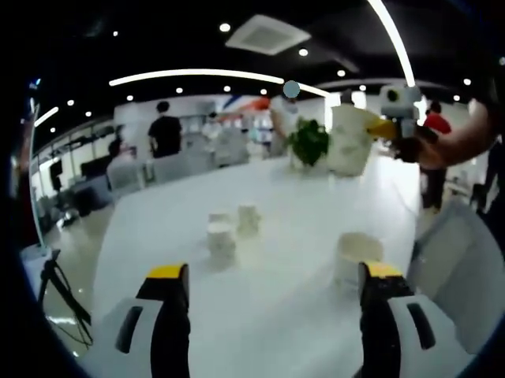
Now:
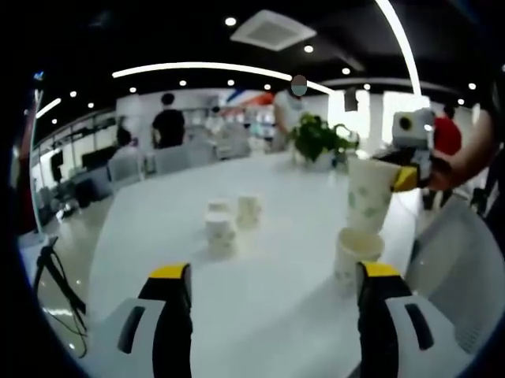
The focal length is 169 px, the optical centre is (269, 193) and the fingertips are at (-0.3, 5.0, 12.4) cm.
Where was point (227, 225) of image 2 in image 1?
[228, 235]
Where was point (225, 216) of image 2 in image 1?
[225, 227]
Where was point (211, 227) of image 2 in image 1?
[213, 238]
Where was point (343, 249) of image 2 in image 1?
[343, 256]
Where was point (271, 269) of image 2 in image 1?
[272, 277]
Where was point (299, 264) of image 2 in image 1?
[299, 270]
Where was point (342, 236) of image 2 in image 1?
[342, 241]
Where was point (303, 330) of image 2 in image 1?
[303, 333]
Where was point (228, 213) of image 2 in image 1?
[228, 223]
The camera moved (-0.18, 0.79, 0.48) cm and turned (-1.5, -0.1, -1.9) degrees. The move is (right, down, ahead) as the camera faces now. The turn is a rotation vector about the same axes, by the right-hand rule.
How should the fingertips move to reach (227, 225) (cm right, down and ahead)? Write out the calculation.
In image 1: (228, 235)
Lens distortion: small
With the camera's turn undone = (228, 235) rotated by (1.5, 0.1, 1.9) degrees = (227, 229)
Parallax in y = 229 − 225 = 4 px, too small to triangulate
Depth by eye ≈ 29.3 cm
Right of the camera ≈ -7.6 cm
Down from the camera ≈ 5.7 cm
From the fingertips = (right, down, depth) − fingertips = (-7.6, 5.7, 29.3) − (-0.3, 5.0, 12.4) = (-7.3, 0.7, 16.9) cm
Between the fingers? no
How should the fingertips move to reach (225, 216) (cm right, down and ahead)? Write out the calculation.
In image 1: (225, 227)
Lens distortion: small
With the camera's turn undone = (225, 227) rotated by (1.5, 0.1, 1.9) degrees = (225, 221)
Parallax in y = 221 − 216 = 5 px, too small to triangulate
Depth by eye ≈ 30.5 cm
Right of the camera ≈ -8.3 cm
Down from the camera ≈ 4.3 cm
From the fingertips = (right, down, depth) − fingertips = (-8.3, 4.3, 30.5) − (-0.3, 5.0, 12.4) = (-8.0, -0.7, 18.1) cm
Between the fingers? no
